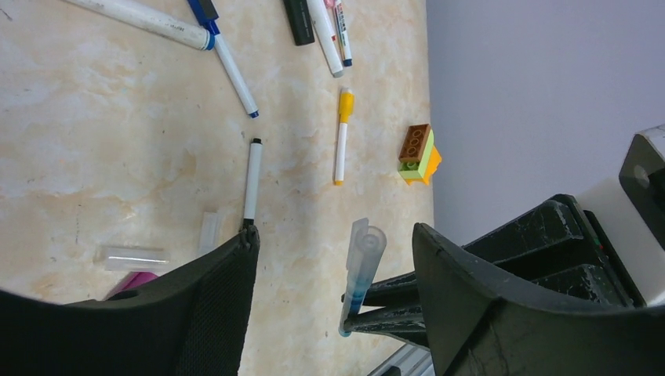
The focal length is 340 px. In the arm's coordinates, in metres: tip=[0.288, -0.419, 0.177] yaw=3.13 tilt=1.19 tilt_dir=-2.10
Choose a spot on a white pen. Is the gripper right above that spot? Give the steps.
White pen: at (321, 23)
Where the gripper would land: (170, 222)
Error right in the picture ~ 0.142 m
Error up in the picture ~ 0.209 m
Picture right, in the arm's axes = (cos(yaw), sin(yaw)) = (cos(3.13), sin(3.13)) = (-1.000, 0.012)
Picture up, in the arm's axes = (-sin(yaw), cos(yaw)) = (-0.012, -1.000)
Move = error right * picture right + error up * picture up = 0.142 * (-1.000, 0.012) + 0.209 * (-0.012, -1.000) = (-0.145, -0.207) m
Target = tip + move = (0.288, -0.419) + (-0.145, -0.207) = (0.143, -0.626) m
Distance to move = sqrt((-0.145)**2 + (-0.207)**2) = 0.253 m
Lined up (within 0.02 m)? 0.253 >= 0.02, so no
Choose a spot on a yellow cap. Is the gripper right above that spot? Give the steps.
Yellow cap: at (347, 97)
Where the gripper would land: (170, 222)
Error right in the picture ~ 0.186 m
Error up in the picture ~ 0.139 m
Picture right, in the arm's axes = (cos(yaw), sin(yaw)) = (cos(3.13), sin(3.13)) = (-1.000, 0.012)
Picture up, in the arm's axes = (-sin(yaw), cos(yaw)) = (-0.012, -1.000)
Move = error right * picture right + error up * picture up = 0.186 * (-1.000, 0.012) + 0.139 * (-0.012, -1.000) = (-0.188, -0.137) m
Target = tip + move = (0.288, -0.419) + (-0.188, -0.137) = (0.100, -0.556) m
Distance to move = sqrt((-0.188)**2 + (-0.137)**2) = 0.233 m
Lined up (within 0.02 m)? 0.233 >= 0.02, so no
